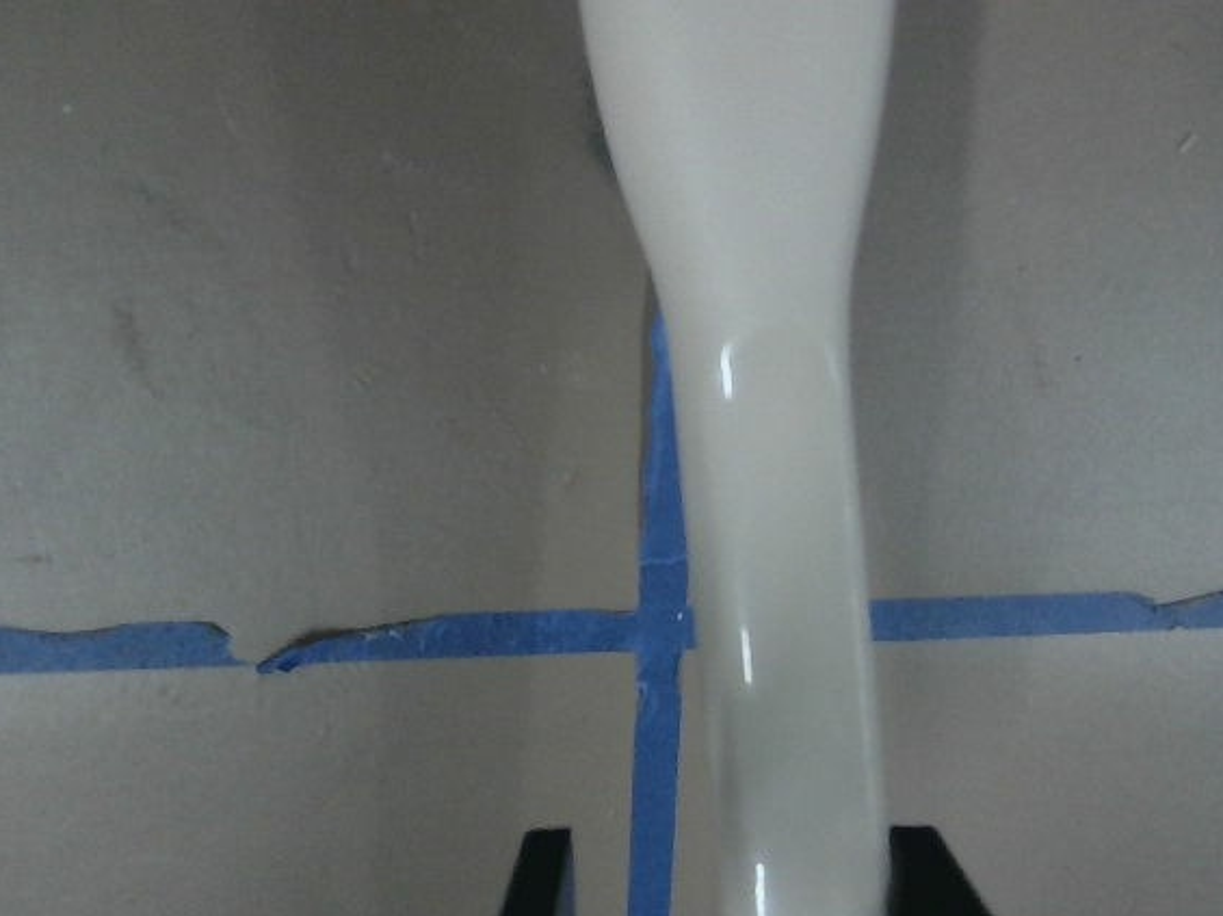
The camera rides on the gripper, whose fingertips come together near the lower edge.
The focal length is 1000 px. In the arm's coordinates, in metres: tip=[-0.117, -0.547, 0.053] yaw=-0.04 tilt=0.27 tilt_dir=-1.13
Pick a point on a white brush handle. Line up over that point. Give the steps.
White brush handle: at (741, 107)
Where the gripper would land: (732, 889)
Offset right in the picture ≈ -0.001 m
Offset up in the picture ≈ 0.115 m
Picture right, in the arm's axes = (cos(yaw), sin(yaw)) = (cos(-0.04), sin(-0.04)) = (0.999, -0.040)
Picture up, in the arm's axes = (-sin(yaw), cos(yaw)) = (0.040, 0.999)
Move = offset right × picture right + offset up × picture up = -0.001 × (0.999, -0.040) + 0.115 × (0.040, 0.999) = (0.004, 0.115) m
Target = tip + move = (-0.117, -0.547) + (0.004, 0.115) = (-0.113, -0.432) m
Distance to move = √(0.004² + 0.115²) = 0.115 m
Lined up before the move (within 0.02 m)? 0.115 ≥ 0.02, so no
